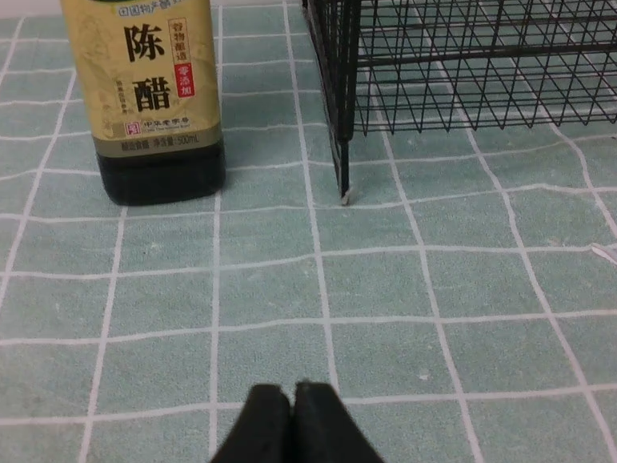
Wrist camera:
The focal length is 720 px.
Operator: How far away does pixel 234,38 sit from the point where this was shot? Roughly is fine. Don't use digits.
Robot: Five hundred seventeen millimetres
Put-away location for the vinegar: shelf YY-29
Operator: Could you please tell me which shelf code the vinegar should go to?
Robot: Shelf YY-29.
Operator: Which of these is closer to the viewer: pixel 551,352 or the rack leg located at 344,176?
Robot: Pixel 551,352
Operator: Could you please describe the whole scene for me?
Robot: A dark container with a gold label bearing Chinese characters stands at the upper left on a greenish surface with a pale grid pattern. Part of a black wire rack is at the upper right, with one leg resting on the surface. The dark tips of a gripper are visible at the bottom edge.
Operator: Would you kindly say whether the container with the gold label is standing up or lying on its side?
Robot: It is standing upright.
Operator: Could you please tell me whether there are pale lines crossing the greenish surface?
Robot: Yes, pale lines form a grid across the surface.
